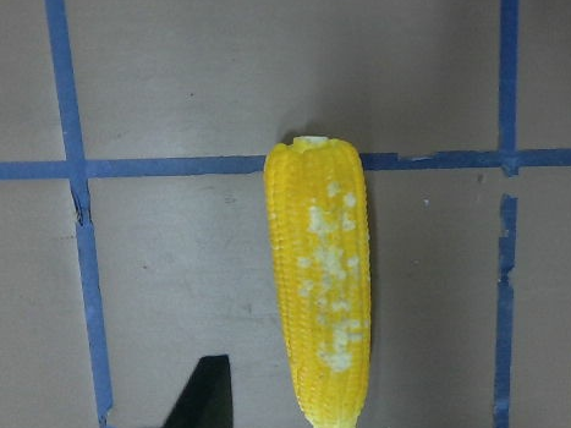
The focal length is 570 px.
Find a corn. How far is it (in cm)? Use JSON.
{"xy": [316, 186], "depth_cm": 26.8}
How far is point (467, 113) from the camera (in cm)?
31.3
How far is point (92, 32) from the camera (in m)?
0.294
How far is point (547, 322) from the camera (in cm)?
34.1
